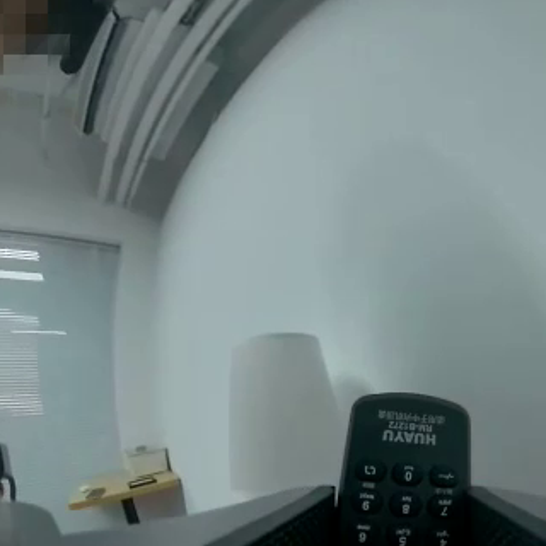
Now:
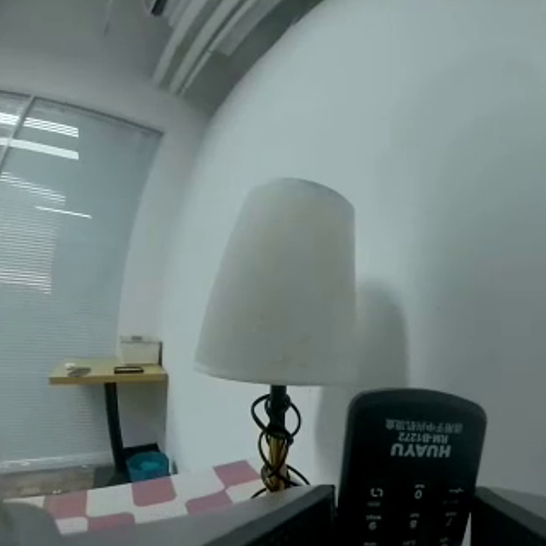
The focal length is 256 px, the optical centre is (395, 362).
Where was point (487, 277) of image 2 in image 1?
[425, 358]
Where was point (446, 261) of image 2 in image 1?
[393, 352]
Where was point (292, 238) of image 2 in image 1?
[274, 381]
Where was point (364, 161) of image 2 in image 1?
[308, 272]
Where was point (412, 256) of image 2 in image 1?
[367, 352]
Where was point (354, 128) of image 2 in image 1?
[292, 240]
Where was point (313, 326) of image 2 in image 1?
[308, 441]
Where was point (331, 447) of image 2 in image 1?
hidden
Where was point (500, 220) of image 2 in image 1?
[424, 311]
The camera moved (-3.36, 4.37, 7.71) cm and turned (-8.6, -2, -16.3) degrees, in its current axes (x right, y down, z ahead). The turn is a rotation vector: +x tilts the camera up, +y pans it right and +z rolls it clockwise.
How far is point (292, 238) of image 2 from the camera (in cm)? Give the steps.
In image 1: (274, 381)
Lens distortion: too large to triangulate
Depth ≈ 18.1 cm
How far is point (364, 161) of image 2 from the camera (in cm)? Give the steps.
In image 1: (308, 272)
Lens distortion: too large to triangulate
Depth ≈ 32.6 cm
